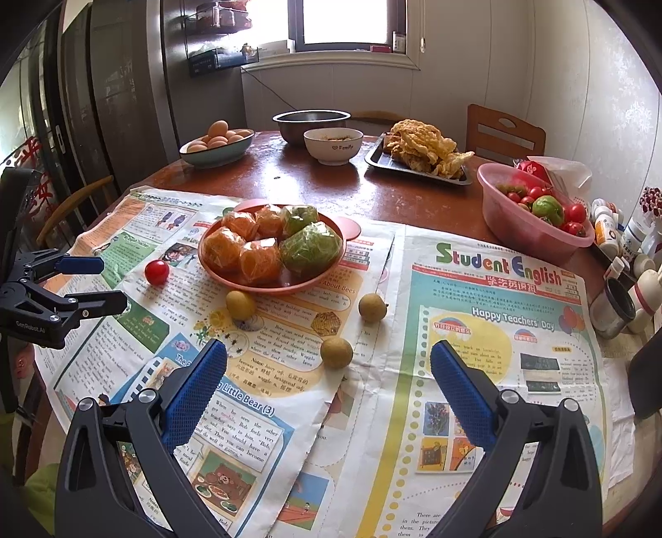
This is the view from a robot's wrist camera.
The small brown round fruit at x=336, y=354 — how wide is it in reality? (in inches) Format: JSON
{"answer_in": 0.9}

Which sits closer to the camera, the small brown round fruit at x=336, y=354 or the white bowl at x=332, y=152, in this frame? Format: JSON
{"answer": "small brown round fruit"}

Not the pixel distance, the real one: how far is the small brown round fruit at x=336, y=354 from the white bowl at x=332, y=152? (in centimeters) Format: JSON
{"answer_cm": 36.7}

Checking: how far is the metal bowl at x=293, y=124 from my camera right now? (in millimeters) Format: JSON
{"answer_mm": 483}

